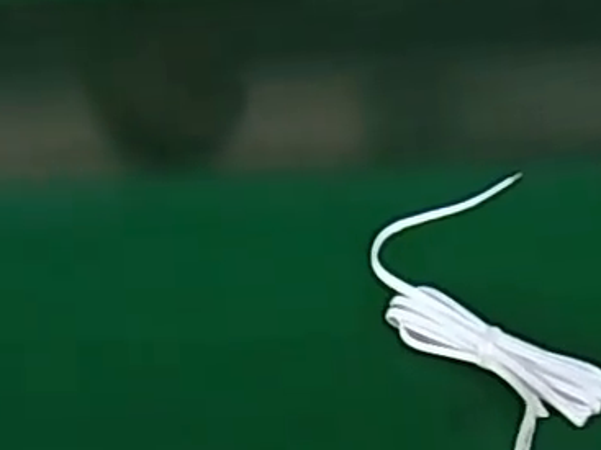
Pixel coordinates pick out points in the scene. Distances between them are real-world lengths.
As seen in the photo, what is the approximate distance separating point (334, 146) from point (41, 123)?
0.322 metres

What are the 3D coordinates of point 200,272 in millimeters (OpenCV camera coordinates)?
(-108, 50, 1029)

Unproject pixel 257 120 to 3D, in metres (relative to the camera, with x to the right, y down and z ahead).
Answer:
(-0.049, -0.117, 1.066)

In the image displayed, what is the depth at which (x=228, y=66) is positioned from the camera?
1.036 metres

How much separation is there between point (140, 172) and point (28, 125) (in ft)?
0.435

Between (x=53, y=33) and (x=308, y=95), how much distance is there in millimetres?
287

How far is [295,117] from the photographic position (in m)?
1.067

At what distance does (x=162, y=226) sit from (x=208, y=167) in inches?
3.51

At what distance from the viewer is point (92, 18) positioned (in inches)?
38.39

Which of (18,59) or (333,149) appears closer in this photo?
(18,59)

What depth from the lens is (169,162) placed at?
3.448 ft

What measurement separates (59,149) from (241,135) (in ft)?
0.660

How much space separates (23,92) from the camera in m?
0.972

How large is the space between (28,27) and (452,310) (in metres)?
0.719

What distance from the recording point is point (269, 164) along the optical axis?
107.8 cm

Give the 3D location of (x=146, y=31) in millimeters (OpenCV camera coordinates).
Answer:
(-164, -205, 1001)

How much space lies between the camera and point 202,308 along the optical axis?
1.020 meters

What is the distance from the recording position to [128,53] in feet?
3.289

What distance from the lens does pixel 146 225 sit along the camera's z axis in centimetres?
100.6
